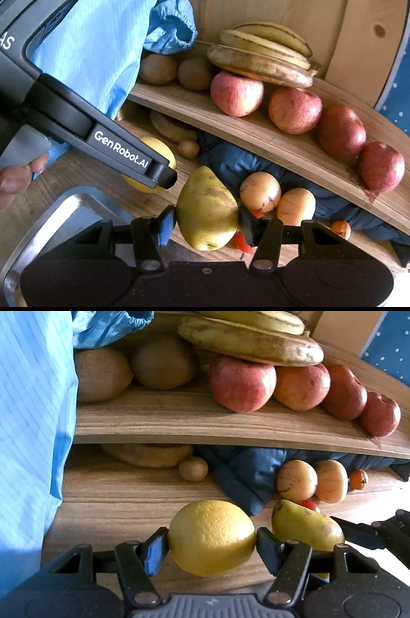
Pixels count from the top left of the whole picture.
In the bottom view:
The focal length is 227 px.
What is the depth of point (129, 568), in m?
0.075
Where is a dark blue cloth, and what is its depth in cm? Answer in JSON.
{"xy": [247, 476], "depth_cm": 23.0}
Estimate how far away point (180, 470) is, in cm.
23.2
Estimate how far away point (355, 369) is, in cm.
25.6
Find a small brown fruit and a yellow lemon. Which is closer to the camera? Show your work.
Small brown fruit: at (193, 468), depth ~ 23.0 cm
Yellow lemon: at (211, 536), depth ~ 12.5 cm
Comparison: 12.5 < 23.0
Closer to the camera: yellow lemon
